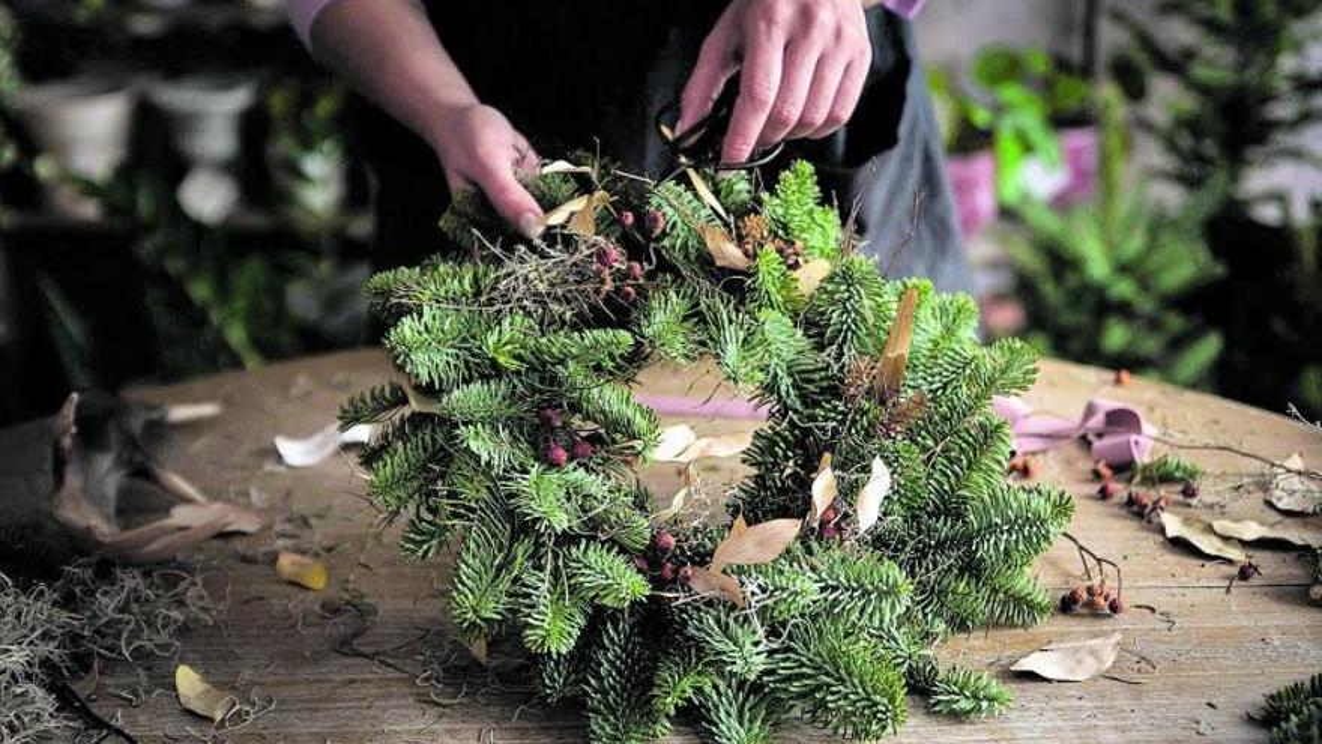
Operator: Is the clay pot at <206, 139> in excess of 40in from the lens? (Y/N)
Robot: Y.
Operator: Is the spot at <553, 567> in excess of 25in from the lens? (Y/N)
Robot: Y.
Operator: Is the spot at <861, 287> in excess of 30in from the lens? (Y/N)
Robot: Y.
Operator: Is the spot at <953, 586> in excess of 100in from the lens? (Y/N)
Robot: N.
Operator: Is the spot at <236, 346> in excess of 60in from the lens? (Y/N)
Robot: Y.
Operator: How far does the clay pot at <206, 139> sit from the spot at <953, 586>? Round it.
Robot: 156cm.
